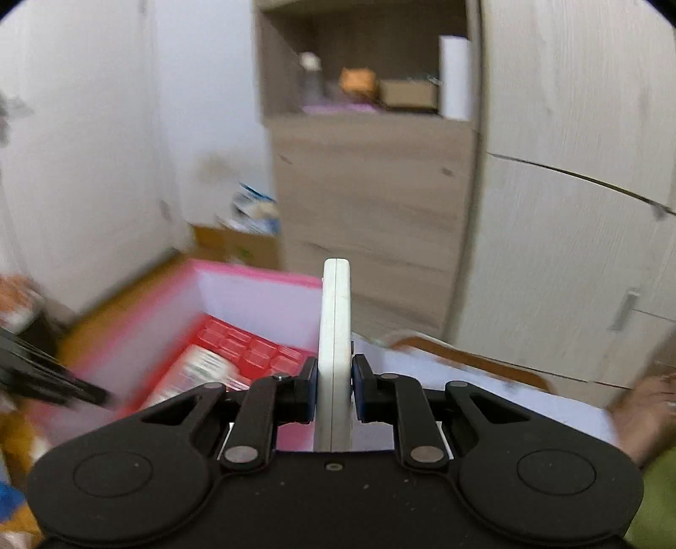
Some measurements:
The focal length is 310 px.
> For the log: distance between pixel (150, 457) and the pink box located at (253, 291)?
Straight line: 337mm.
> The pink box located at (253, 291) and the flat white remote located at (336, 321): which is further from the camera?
The pink box is more distant.
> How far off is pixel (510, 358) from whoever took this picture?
I'd say 626mm.
